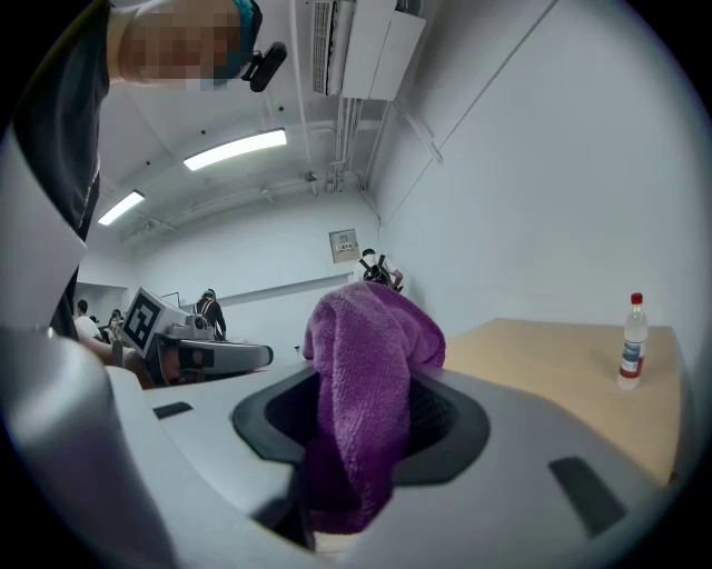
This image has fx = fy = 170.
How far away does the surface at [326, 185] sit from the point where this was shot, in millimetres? ~2860 millimetres.
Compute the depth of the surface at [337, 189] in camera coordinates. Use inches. ~119.9 inches.
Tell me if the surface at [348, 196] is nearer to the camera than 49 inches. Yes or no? No.
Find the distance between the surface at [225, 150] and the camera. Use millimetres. ~1233 millimetres.
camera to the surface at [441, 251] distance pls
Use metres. ~1.518 metres.
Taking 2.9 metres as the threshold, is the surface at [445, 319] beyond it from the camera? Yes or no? No.
